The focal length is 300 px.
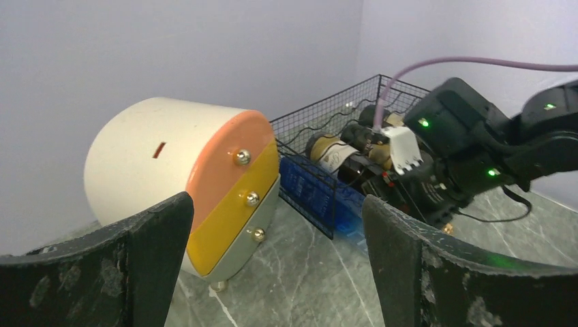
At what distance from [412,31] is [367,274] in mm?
579

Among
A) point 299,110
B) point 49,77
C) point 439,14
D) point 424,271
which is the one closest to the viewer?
point 424,271

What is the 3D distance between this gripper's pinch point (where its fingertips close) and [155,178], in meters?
0.227

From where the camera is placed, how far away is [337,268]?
1.567ft

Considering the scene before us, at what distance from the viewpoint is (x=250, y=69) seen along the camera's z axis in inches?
25.82

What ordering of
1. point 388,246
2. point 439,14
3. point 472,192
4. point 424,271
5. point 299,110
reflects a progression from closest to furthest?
point 424,271
point 388,246
point 472,192
point 439,14
point 299,110

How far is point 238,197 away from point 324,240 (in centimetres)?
20.1

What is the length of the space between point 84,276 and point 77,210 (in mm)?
601

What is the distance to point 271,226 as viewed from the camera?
1.809ft

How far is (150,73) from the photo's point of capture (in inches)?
20.85

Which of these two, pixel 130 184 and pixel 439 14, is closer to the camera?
pixel 130 184

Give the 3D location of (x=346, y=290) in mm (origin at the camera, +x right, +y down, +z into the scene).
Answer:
(89, 192, 448)

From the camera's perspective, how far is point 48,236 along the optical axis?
0.541 metres

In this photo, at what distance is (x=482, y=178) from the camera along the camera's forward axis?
311 millimetres

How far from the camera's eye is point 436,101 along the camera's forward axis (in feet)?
1.009

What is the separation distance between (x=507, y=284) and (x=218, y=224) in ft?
1.139

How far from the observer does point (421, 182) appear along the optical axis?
365mm

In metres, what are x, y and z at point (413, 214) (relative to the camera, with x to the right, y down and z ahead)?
(0.162, 0.064, 0.379)

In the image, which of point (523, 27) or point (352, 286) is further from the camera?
point (523, 27)

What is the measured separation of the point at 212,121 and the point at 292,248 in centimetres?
26.9

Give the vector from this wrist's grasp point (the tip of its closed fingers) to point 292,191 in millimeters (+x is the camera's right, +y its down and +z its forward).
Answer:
(15, 33, 425)

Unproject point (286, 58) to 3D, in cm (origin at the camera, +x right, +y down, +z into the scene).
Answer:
(-0.4, -25.7, 70.4)

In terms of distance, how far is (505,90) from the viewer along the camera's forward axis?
0.607 metres

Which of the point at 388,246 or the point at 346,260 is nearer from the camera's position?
the point at 388,246

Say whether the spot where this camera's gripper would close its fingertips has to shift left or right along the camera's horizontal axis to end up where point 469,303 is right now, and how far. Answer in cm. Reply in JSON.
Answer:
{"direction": "right", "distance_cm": 4.4}

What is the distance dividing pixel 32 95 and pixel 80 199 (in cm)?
20.3

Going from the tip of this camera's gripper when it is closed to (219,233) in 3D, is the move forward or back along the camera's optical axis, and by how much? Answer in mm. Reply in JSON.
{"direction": "forward", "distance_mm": 225}
